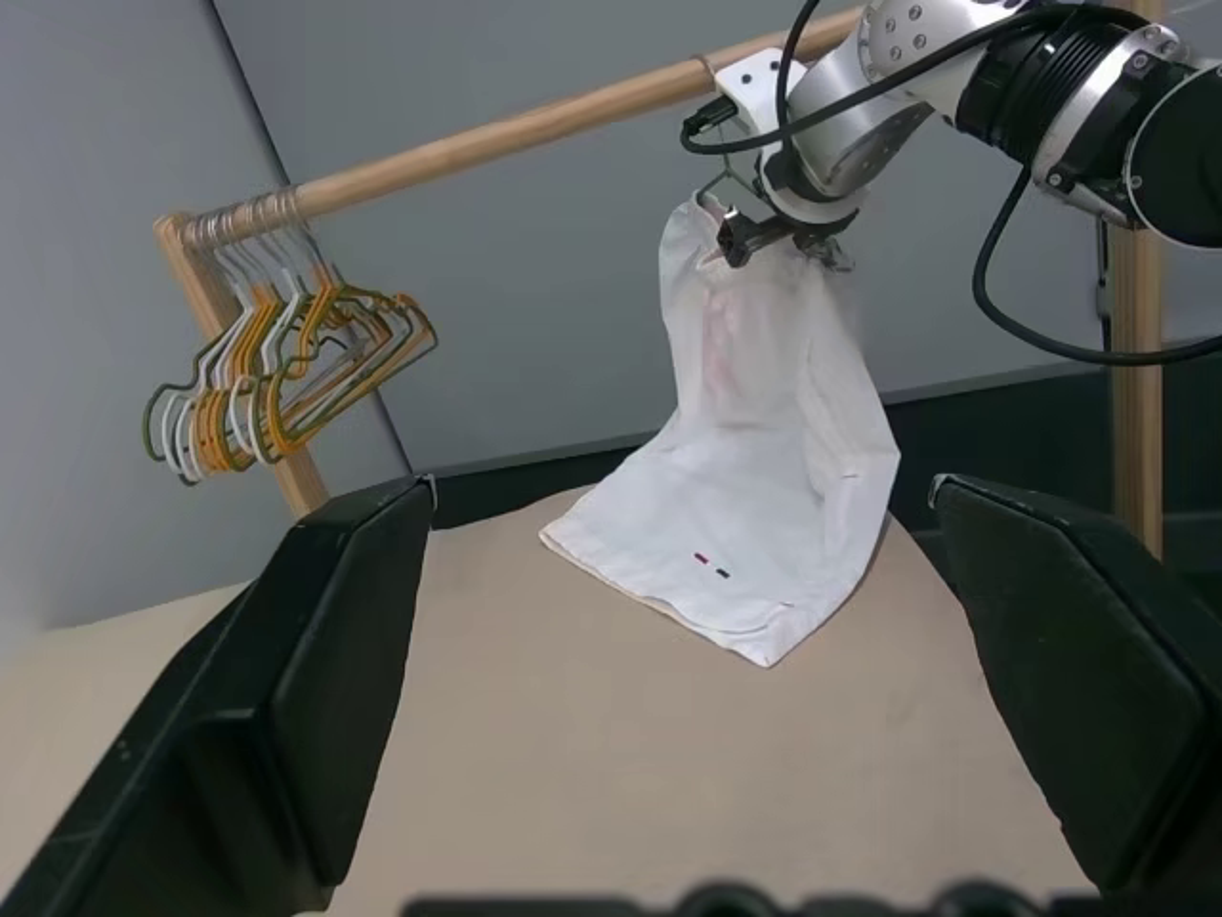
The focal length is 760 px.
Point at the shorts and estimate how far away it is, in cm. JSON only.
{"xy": [762, 478], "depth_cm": 57.1}
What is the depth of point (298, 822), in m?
0.065
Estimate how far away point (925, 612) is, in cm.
39.0
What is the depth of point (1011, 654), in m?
0.084
